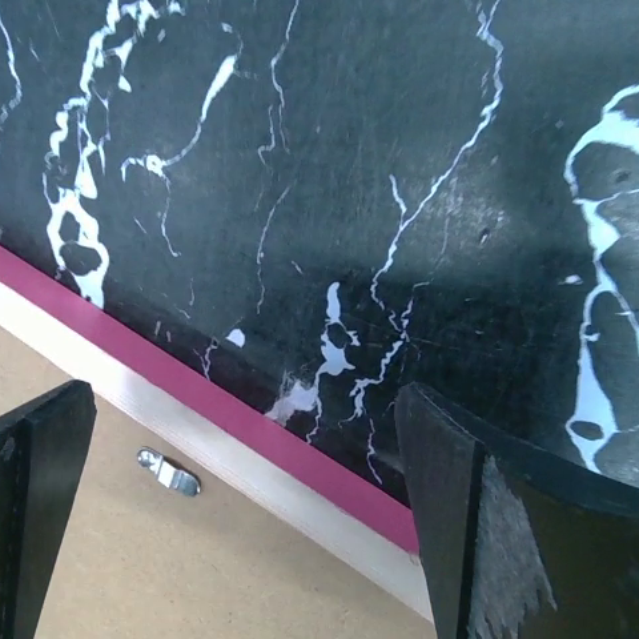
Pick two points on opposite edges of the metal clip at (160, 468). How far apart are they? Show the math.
Actual span ≈ 2.4 cm
Edge pixels: (138, 454), (197, 492)
Apparent span = √((197 - 138)² + (492 - 454)²) = 70 px
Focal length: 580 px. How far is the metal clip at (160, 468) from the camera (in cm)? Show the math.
Depth = focal length · actual span / apparent span = 580 · 2.4 / 70 = 19.9 cm
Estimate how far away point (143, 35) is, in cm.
16.6
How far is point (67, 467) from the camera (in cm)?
13.0
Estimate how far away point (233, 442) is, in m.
0.164
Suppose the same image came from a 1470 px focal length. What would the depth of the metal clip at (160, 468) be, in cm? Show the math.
Depth = focal length · actual span / apparent span = 1470 · 2.4 / 70 = 50.4 cm
